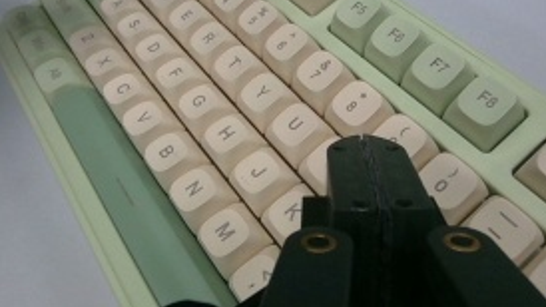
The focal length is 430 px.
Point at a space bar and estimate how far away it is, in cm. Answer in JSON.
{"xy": [182, 278], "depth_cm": 12.4}
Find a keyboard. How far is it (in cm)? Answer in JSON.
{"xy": [220, 52], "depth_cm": 16.7}
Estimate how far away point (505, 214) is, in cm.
11.3
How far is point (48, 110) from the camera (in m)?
0.173
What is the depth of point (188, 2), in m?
0.183
